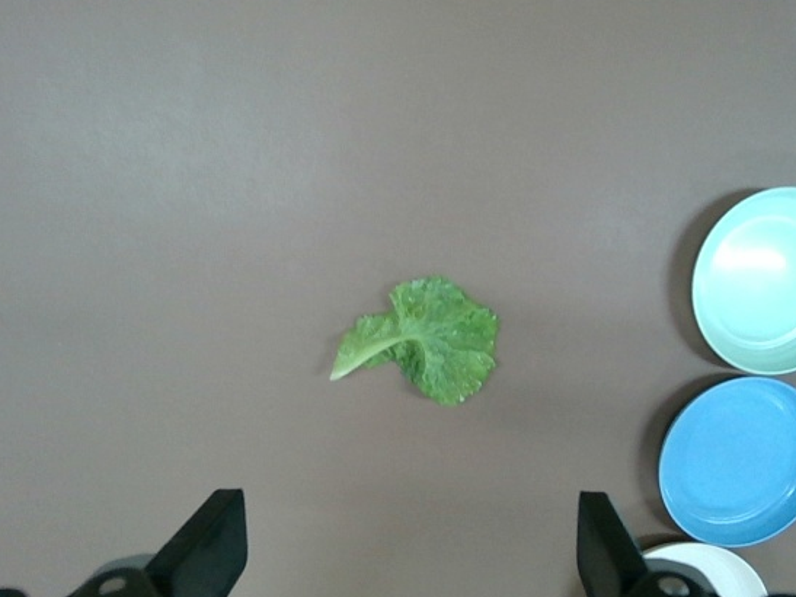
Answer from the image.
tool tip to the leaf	403 millimetres
